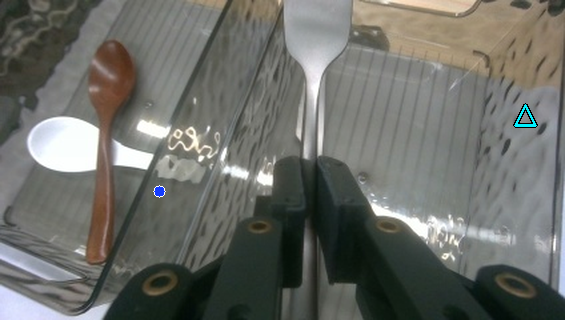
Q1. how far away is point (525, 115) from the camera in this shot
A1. 0.165 meters

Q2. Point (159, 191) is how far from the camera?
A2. 0.158 meters

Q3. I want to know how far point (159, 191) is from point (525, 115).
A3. 0.211 meters

